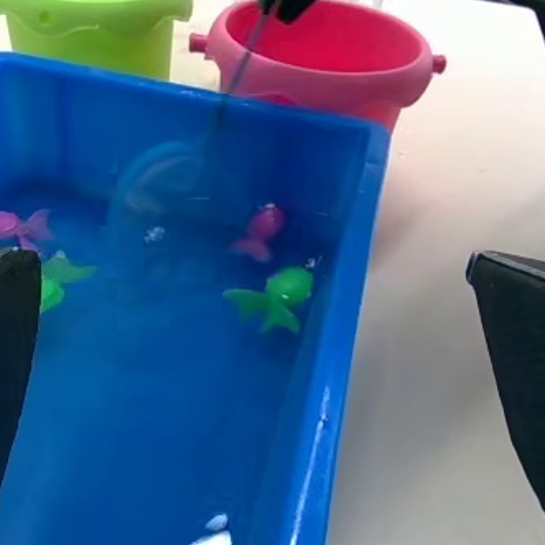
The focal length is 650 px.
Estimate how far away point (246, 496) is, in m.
0.217
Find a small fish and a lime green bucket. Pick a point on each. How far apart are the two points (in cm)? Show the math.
Small fish: pixel (264, 226), depth ≈ 31.0 cm
Lime green bucket: pixel (96, 4), depth ≈ 30.6 cm
Difference in the image plane ≈ 13.2 cm
Depth difference = 31.0 − 30.6 = 0.4 cm
Total distance = √(difference in the image plane² + depth difference²) = √(13.2² + 0.4²) = 13.2 cm
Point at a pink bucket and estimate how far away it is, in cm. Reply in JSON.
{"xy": [374, 81], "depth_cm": 29.7}
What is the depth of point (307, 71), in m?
0.291
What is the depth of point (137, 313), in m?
0.276
